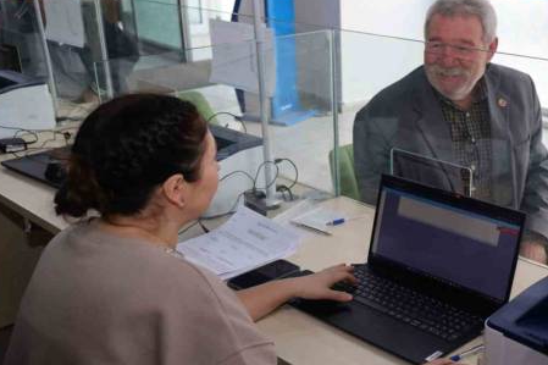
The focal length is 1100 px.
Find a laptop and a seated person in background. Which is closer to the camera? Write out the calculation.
Laptop: pixel (429, 272), depth ~ 219.2 cm
Seated person in background: pixel (477, 134), depth ~ 267.9 cm
Depths: 219.2 < 267.9
Closer: laptop
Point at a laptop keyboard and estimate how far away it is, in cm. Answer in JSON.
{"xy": [409, 305], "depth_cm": 215.3}
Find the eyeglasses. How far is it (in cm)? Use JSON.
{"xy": [450, 49], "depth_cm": 261.7}
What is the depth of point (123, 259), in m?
1.722
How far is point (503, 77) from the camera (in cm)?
269.4
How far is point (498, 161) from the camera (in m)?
2.676
